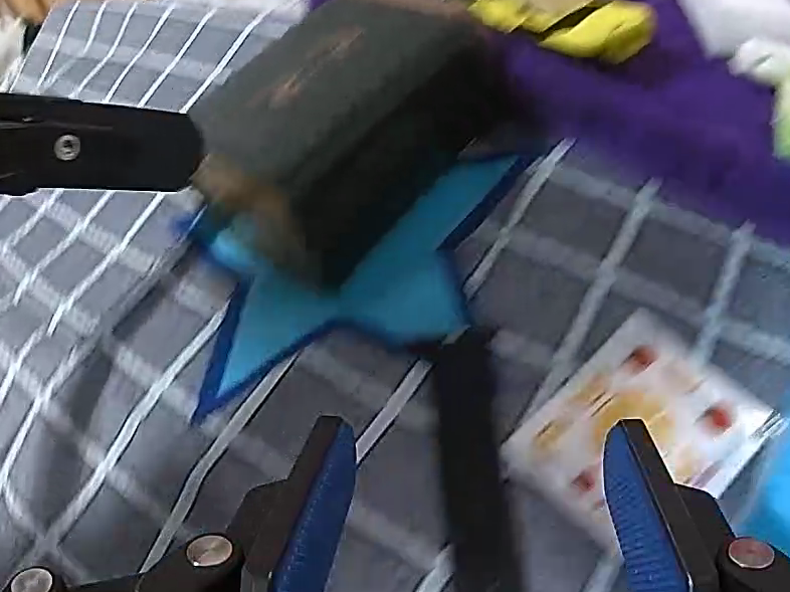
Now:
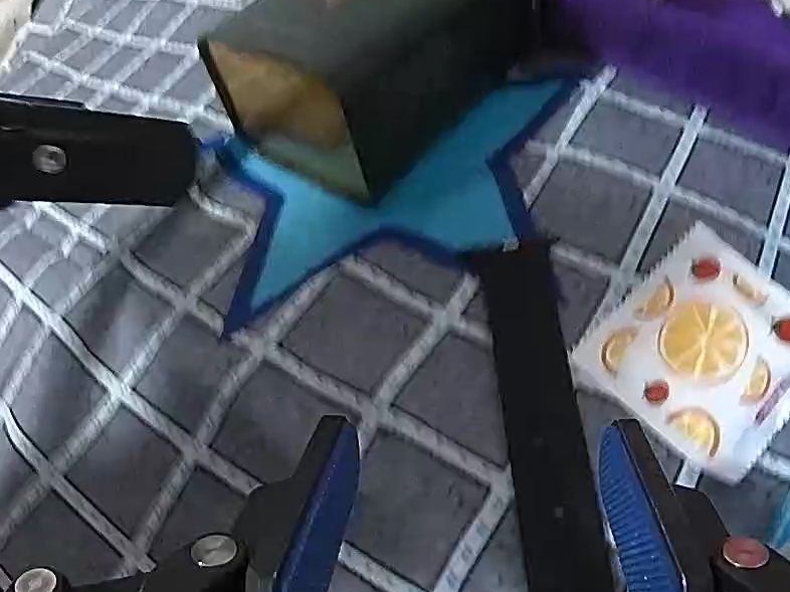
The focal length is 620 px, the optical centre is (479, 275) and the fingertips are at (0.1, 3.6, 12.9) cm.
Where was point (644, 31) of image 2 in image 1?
[592, 108]
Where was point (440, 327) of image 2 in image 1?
[388, 414]
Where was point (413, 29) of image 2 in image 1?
[365, 120]
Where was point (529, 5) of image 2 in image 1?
[479, 84]
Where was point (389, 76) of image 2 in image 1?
[346, 164]
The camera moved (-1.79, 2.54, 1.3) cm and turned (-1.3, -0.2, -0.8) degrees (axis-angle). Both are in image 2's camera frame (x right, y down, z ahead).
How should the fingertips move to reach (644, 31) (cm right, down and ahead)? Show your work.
Same point in image 1: (592, 108)
Lens distortion: too large to triangulate
Depth by eye ≈ 22.9 cm
Right of the camera ≈ 6.6 cm
Down from the camera ≈ -9.8 cm
From the fingertips = (right, down, depth) - fingertips = (6.6, -9.8, 22.9) - (0.1, 3.6, 12.9) = (6.5, -13.4, 10.0) cm
Is that point where the fingertips would close? no
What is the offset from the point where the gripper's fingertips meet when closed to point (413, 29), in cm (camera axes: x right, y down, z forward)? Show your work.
Same point in image 1: (365, 120)
Lens distortion: too large to triangulate
Depth by eye ≈ 19.3 cm
Right of the camera ≈ -2.2 cm
Down from the camera ≈ -8.1 cm
From the fingertips = (right, down, depth) - fingertips = (-2.2, -8.1, 19.3) - (0.1, 3.6, 12.9) = (-2.3, -11.7, 6.4) cm
Is that point where the fingertips would close? no
